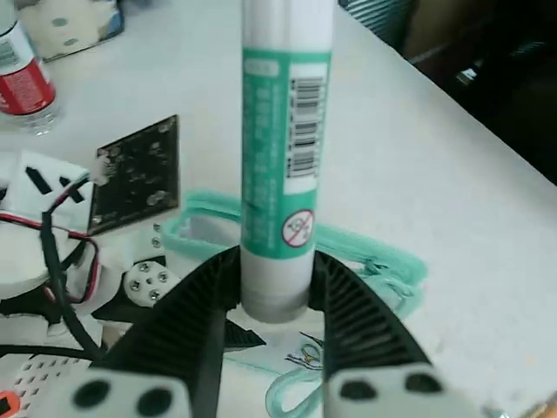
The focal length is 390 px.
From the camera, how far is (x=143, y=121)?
0.447 metres

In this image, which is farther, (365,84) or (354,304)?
(365,84)

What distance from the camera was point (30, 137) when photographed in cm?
41.3

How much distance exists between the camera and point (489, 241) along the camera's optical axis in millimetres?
442

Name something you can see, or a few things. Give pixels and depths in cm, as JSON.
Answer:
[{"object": "red-labelled bottle", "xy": [23, 84], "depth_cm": 36.7}]

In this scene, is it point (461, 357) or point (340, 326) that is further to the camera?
point (461, 357)

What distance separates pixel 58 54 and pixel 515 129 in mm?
591

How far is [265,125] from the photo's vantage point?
0.096 m

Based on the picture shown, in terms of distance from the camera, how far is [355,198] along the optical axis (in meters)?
0.441

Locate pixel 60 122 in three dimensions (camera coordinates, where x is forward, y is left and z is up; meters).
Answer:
(0.429, 0.249, 0.095)

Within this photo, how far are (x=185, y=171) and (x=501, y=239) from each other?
0.361 m

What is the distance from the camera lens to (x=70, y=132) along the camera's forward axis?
16.75 inches

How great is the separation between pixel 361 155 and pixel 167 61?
273mm

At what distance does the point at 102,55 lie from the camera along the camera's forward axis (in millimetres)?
488

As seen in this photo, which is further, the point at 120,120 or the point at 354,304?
the point at 120,120

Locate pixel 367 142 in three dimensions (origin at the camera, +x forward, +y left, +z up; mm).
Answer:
(485, -97, 83)

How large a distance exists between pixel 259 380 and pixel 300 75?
301mm

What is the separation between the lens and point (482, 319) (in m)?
0.395
